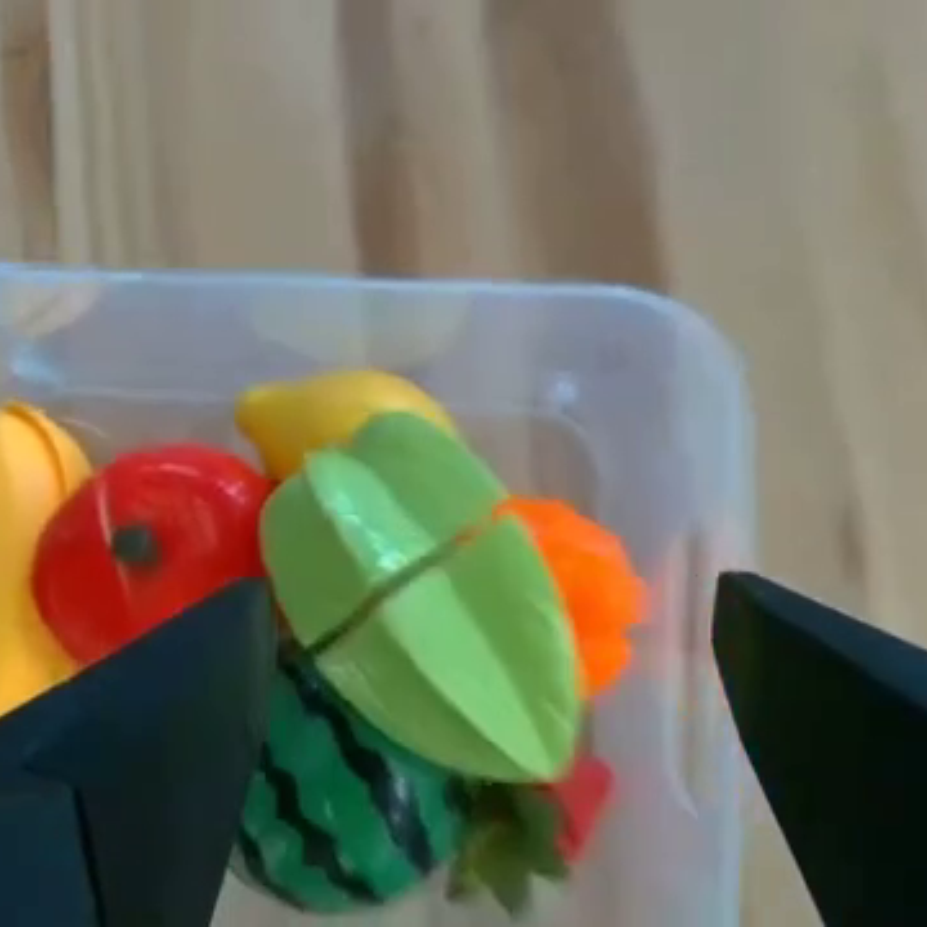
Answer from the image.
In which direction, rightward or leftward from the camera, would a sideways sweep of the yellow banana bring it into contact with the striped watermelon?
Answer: rightward
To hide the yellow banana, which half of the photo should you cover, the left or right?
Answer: left
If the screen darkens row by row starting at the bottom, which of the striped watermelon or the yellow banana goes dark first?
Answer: the striped watermelon
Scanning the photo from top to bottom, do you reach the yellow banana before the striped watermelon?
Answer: yes
